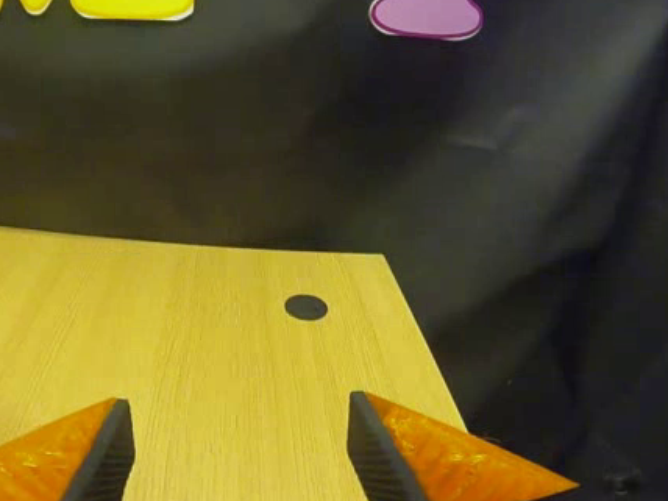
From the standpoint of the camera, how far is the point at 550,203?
2.423ft

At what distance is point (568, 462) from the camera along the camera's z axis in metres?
0.731

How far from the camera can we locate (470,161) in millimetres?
691

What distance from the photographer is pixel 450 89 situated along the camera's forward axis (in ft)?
2.034

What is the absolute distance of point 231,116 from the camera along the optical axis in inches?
22.92

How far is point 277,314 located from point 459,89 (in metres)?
0.405

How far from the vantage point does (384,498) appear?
117 mm

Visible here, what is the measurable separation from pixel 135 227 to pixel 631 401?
0.809m

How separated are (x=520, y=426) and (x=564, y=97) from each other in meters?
0.661

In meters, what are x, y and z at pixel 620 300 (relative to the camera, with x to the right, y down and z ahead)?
(0.454, 0.104, 0.694)

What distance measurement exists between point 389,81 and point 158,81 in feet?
0.944

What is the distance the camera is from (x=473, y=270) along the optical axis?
80.7cm

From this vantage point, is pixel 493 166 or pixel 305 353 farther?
pixel 493 166

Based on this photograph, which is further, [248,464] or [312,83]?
[312,83]

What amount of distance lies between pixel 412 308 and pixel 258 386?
15.80 inches

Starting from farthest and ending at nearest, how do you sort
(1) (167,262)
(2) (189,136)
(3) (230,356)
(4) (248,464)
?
(1) (167,262), (2) (189,136), (3) (230,356), (4) (248,464)

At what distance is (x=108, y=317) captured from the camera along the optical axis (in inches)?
20.99

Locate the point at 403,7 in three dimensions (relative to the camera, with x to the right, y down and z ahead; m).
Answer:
(0.096, -0.326, 0.535)

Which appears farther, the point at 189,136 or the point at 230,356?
the point at 189,136

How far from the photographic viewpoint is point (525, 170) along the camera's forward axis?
0.710m

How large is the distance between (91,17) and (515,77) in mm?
561

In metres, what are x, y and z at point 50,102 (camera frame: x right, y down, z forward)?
(-0.345, -0.201, 0.516)

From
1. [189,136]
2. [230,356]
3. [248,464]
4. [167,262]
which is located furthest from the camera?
[167,262]
